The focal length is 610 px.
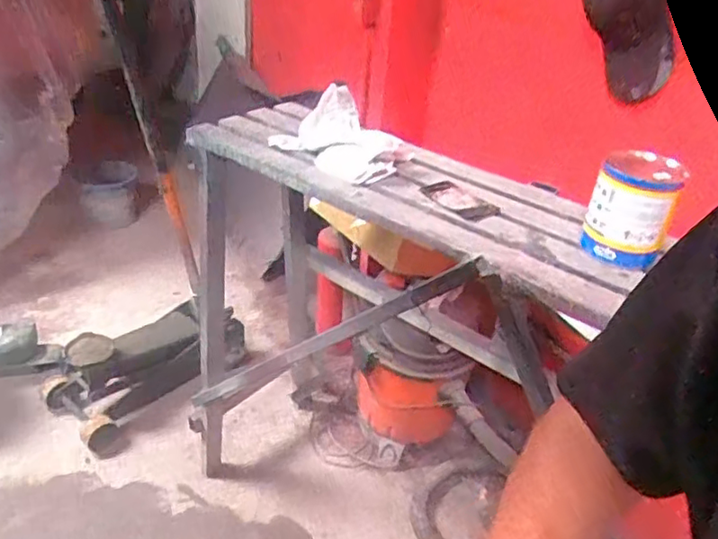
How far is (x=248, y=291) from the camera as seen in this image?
7.471ft

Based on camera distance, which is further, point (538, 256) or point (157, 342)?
point (157, 342)

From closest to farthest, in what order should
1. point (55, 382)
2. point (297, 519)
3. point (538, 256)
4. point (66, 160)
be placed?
point (538, 256) < point (297, 519) < point (55, 382) < point (66, 160)

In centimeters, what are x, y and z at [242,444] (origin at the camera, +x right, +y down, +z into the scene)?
(-31.5, 47.1, 165.1)

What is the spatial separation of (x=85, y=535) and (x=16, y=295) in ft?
3.457

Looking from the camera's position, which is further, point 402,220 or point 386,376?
point 386,376

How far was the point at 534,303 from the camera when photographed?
78.7cm

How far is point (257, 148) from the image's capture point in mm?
1096

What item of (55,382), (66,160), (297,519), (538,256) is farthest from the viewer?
(66,160)

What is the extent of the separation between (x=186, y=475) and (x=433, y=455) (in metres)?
0.648

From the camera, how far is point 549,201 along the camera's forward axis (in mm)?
1014

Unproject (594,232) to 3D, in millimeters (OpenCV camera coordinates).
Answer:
(327, -51, 852)

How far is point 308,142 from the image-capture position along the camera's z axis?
109.1 cm

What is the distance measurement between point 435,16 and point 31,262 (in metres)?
1.634

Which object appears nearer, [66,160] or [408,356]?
[408,356]

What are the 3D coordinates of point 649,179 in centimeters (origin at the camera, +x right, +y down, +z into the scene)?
(38.7, -12.0, 81.9)

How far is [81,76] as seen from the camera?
6.068ft

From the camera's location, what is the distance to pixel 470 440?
5.537 ft

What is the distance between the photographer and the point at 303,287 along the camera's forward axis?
172.4 centimetres

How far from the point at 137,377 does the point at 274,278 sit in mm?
732

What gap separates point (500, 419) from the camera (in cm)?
154.5

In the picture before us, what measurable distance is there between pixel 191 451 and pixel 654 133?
1593mm

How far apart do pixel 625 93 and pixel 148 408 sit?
1.450 metres
